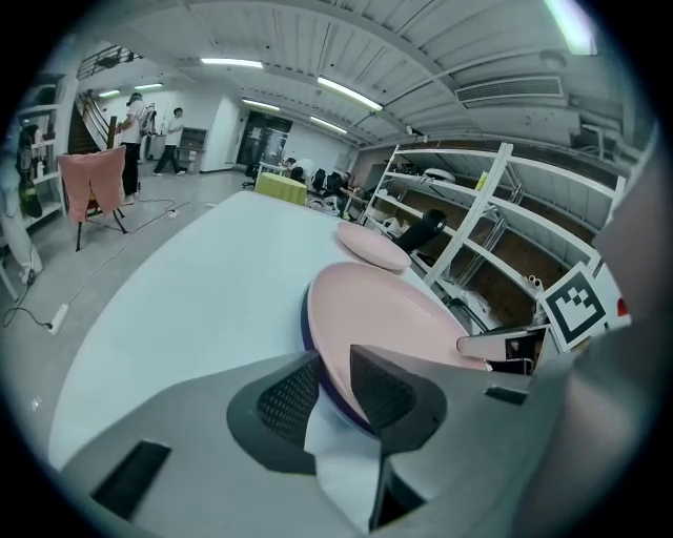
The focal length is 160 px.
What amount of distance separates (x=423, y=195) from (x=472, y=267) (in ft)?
5.295

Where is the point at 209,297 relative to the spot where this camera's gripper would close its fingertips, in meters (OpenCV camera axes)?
(-0.155, -0.019, 0.045)

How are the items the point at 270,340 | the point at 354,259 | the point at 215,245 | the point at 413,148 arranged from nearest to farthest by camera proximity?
the point at 270,340, the point at 215,245, the point at 354,259, the point at 413,148

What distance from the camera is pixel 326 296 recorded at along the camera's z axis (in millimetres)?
213

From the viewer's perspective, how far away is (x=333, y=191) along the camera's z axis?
4.029 meters

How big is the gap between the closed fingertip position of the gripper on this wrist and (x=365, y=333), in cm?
10.2

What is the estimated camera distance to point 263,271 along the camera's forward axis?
230mm

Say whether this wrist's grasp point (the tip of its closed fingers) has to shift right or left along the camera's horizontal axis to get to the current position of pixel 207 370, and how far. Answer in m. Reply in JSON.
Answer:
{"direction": "left", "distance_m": 0.117}

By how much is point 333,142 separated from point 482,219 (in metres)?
5.945

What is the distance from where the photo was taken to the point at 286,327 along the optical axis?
0.170 metres

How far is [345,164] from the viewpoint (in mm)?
5680

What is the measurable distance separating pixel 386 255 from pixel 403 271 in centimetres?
8.5

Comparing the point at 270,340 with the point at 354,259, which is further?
the point at 354,259

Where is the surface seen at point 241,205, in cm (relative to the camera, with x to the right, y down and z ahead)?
(-28.0, -18.5, 41.2)

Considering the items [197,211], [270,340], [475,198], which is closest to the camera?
[270,340]

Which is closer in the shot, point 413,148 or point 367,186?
point 413,148

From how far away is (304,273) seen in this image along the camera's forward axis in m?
0.267

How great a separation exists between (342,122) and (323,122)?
0.636m

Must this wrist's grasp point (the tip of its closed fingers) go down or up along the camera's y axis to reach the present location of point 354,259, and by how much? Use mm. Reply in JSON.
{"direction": "up", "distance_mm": 76}

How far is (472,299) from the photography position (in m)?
1.028

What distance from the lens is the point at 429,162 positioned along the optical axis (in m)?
2.034

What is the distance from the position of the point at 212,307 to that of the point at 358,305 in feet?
0.633

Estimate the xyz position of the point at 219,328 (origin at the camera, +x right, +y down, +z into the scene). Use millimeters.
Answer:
(-118, 61, 134)

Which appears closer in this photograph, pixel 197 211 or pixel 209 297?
pixel 209 297

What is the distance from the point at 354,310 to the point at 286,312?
9.8cm

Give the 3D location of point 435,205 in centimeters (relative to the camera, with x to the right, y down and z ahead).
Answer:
(160.6, -101.3, 222.8)

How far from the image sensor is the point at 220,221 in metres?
0.296
